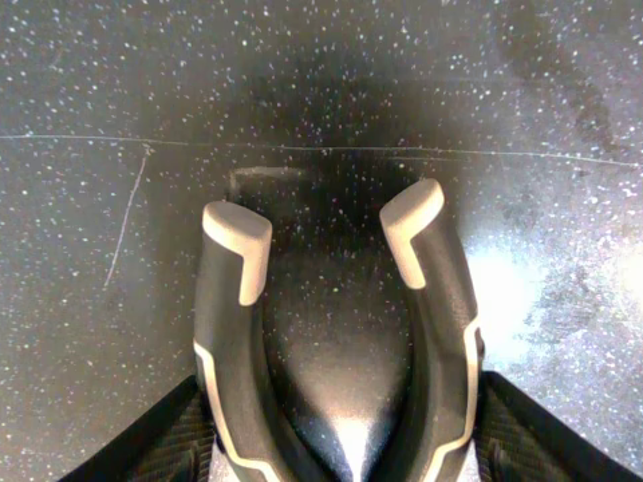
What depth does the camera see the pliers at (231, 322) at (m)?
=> around 0.082 metres
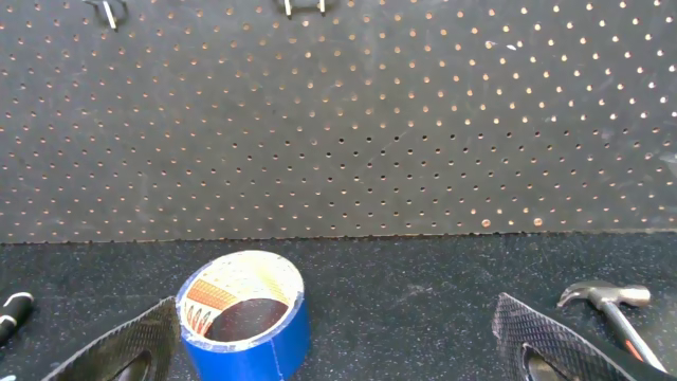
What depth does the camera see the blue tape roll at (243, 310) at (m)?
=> around 0.293 metres
